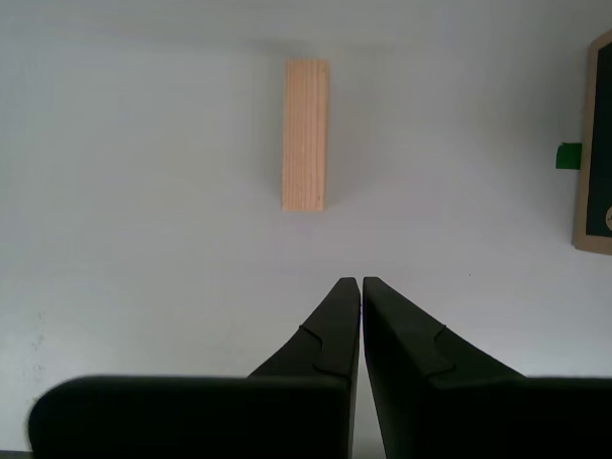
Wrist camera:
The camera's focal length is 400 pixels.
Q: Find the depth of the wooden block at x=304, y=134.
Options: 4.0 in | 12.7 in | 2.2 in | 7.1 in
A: 12.7 in
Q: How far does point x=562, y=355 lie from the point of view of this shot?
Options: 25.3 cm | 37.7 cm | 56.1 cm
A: 37.7 cm
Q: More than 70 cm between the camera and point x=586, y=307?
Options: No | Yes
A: No
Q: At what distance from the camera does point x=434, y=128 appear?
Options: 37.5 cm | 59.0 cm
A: 37.5 cm
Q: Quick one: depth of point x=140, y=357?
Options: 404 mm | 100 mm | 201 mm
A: 404 mm
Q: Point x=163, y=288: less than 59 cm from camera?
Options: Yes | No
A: Yes
